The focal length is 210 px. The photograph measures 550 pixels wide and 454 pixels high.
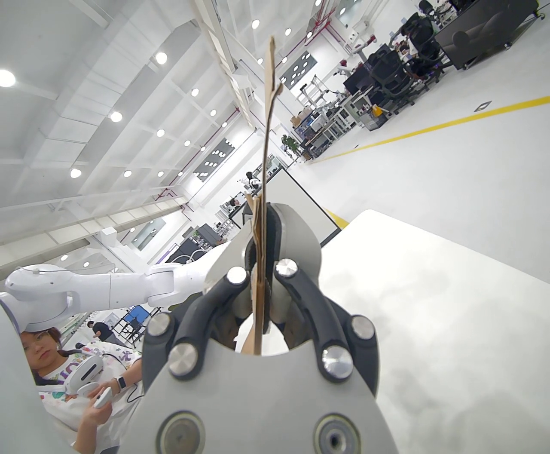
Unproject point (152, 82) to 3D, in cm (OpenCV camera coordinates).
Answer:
(-245.6, -271.0, 402.1)

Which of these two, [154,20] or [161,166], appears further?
[161,166]

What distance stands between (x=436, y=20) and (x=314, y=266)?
349.0cm

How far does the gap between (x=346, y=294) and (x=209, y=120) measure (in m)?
6.886

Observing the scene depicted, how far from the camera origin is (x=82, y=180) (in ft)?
14.169

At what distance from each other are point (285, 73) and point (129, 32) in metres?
3.854

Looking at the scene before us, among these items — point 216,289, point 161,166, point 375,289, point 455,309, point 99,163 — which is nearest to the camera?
point 216,289

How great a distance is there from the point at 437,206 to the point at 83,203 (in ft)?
21.372

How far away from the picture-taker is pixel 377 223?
1.645 feet

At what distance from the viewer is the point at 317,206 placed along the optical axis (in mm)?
1539

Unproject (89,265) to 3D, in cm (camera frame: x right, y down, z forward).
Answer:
(-473.0, 130.3, 499.2)

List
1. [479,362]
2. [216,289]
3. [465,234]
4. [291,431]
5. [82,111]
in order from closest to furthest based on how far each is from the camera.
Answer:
[291,431] < [216,289] < [479,362] < [465,234] < [82,111]

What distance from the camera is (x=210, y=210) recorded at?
6107mm

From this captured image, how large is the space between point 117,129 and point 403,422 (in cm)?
573.7

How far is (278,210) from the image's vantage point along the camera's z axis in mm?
110

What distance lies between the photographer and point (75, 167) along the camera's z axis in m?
4.105

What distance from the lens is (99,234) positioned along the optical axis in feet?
15.033

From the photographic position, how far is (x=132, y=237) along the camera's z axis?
5786 millimetres

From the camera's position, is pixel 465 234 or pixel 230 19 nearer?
pixel 465 234

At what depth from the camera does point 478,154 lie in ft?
3.894

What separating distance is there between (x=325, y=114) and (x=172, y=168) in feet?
16.266

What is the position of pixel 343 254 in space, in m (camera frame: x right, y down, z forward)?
(0.184, 0.103, 0.527)

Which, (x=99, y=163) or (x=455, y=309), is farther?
(x=99, y=163)
